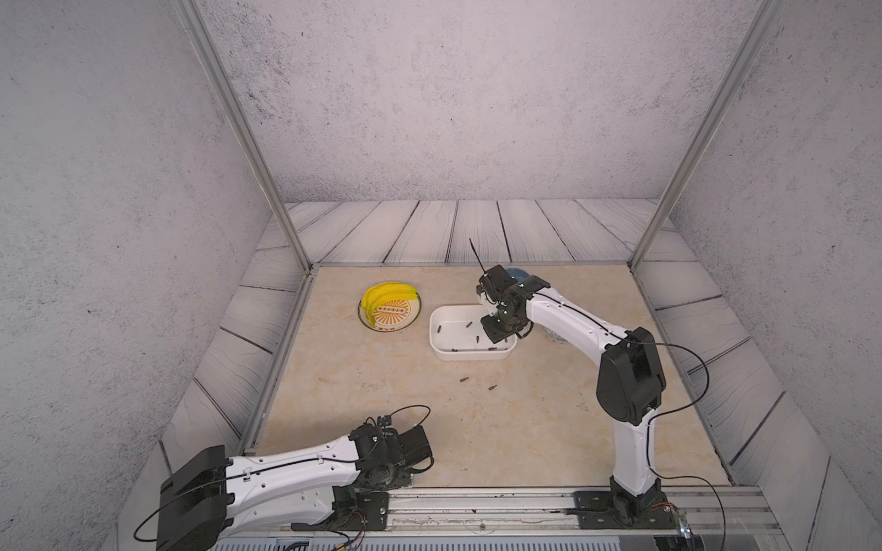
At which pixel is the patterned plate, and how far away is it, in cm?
(390, 316), 108.3 cm
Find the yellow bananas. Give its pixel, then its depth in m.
(375, 295), 1.075 m
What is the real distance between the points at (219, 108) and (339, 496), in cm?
90.1
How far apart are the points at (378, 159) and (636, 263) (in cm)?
94.6
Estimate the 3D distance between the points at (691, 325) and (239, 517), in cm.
112.0
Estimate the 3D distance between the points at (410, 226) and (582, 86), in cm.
61.4
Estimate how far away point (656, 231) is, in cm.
112.8
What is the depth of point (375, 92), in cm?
84.7
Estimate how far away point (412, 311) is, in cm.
110.0
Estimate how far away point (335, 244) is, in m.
1.21
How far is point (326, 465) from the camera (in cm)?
52.0
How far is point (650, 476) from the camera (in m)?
0.62
